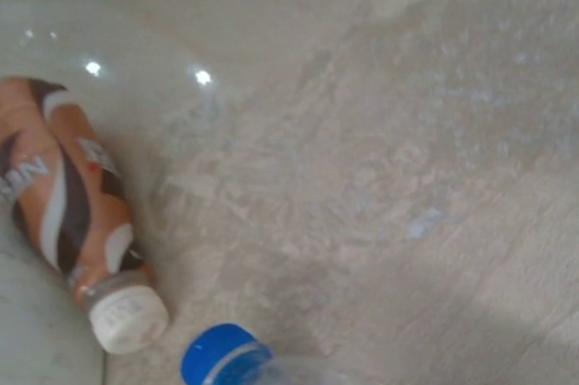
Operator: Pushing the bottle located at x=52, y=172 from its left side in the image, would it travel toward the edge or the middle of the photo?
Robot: the middle
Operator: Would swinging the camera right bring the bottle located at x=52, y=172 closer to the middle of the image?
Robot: no
